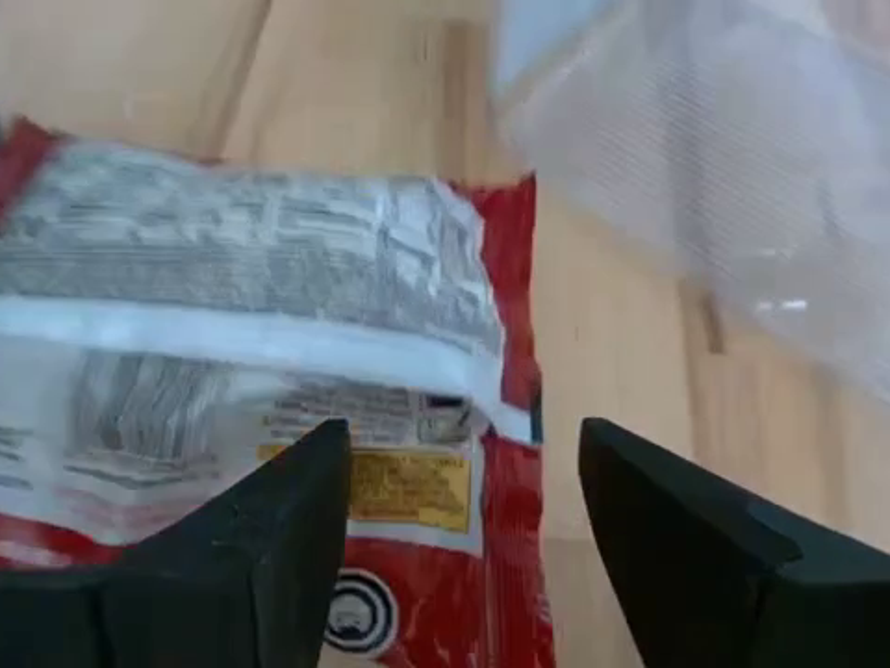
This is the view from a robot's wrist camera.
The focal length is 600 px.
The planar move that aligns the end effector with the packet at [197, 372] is 2.0 in left and 0.4 in up.
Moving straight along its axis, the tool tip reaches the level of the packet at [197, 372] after 0.3 in.
